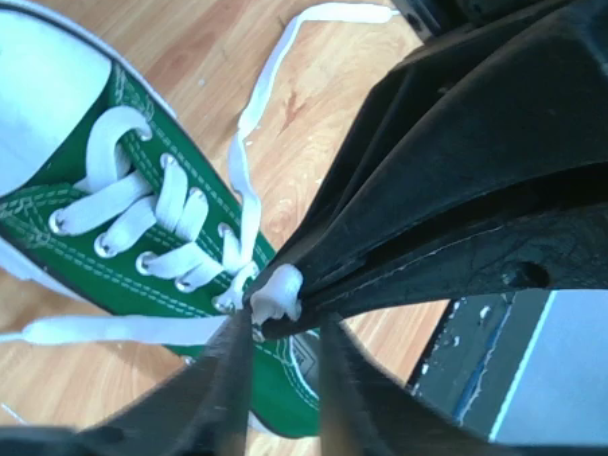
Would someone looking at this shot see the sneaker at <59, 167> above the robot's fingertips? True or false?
true
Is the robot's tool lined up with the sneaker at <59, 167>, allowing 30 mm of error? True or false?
false
